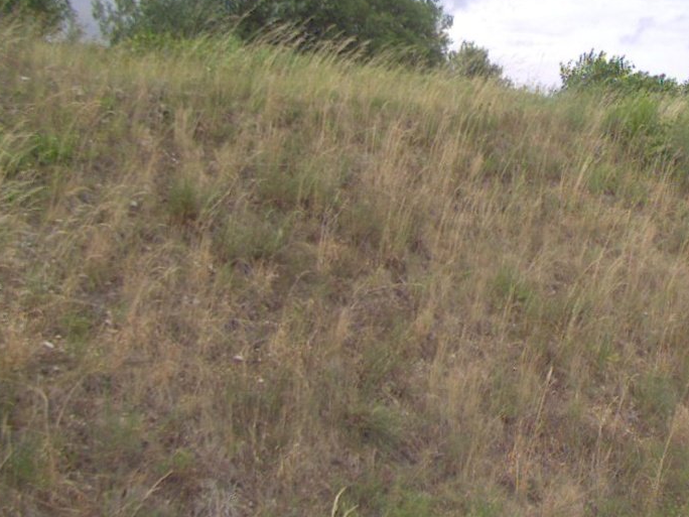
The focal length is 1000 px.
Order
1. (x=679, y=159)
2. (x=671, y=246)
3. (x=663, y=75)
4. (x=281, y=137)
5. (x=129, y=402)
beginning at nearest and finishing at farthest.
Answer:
1. (x=129, y=402)
2. (x=281, y=137)
3. (x=671, y=246)
4. (x=679, y=159)
5. (x=663, y=75)

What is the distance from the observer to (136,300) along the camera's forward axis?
6.87 metres

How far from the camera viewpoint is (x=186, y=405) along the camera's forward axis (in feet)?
20.9

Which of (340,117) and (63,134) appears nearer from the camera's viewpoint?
(63,134)

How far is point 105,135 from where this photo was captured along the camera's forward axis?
341 inches

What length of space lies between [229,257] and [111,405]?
1.78 m

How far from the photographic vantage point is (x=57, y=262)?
7.12m

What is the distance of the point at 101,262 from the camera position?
7.16m

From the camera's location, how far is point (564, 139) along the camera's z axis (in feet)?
42.2

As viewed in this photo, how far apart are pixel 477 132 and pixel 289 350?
18.1ft

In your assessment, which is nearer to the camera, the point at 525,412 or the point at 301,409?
the point at 301,409

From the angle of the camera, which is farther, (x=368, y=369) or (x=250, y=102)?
(x=250, y=102)

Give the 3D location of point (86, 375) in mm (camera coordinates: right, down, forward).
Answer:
(-1496, 663, 6207)

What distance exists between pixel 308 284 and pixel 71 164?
2.02 m

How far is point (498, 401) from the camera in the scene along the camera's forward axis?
728cm

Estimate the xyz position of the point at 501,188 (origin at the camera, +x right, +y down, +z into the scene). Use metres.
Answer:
(1.67, -0.71, 10.45)

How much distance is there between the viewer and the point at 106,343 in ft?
21.6

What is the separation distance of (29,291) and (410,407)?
102 inches

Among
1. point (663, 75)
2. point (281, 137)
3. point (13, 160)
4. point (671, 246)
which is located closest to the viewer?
point (13, 160)

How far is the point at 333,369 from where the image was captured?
6948 millimetres

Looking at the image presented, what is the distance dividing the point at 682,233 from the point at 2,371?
805 centimetres

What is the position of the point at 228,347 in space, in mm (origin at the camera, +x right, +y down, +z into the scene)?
(-764, 577, 6951)

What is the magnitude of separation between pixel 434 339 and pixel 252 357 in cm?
165
